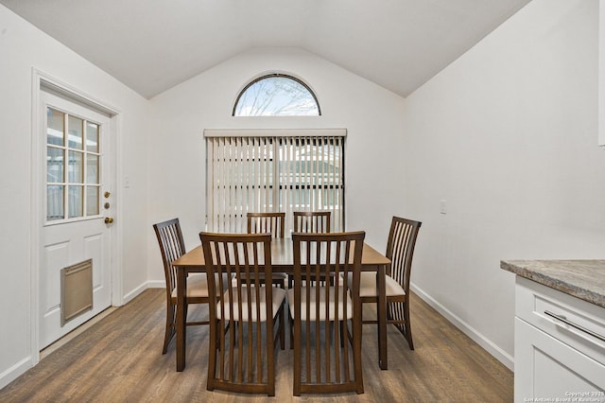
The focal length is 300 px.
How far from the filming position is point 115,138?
9.95ft

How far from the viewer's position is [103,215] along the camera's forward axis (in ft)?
9.57

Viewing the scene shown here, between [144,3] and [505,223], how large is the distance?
10.2 feet

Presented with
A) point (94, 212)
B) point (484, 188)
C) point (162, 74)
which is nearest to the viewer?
point (484, 188)

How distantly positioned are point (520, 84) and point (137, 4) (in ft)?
9.11

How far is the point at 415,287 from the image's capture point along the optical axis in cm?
348

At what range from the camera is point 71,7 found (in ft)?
6.73

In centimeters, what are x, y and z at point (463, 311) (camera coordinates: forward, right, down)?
(248, 133, 91)

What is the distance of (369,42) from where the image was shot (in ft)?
9.83

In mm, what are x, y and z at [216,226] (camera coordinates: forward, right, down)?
(3750, -1069, 313)

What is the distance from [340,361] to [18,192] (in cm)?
236

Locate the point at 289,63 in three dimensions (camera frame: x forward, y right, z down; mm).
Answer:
(3779, -161, -1732)

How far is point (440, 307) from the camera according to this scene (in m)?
2.88

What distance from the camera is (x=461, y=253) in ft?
8.29

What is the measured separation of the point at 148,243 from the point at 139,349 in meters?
1.70

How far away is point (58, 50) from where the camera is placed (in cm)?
223

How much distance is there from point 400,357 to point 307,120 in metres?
2.74

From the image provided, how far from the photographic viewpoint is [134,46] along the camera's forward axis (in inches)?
107

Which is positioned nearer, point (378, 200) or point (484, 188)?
point (484, 188)

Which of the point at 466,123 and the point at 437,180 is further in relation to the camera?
the point at 437,180

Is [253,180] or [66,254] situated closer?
[66,254]

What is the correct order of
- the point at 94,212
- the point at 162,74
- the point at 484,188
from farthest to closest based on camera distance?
the point at 162,74 > the point at 94,212 > the point at 484,188

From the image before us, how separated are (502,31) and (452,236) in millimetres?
1603
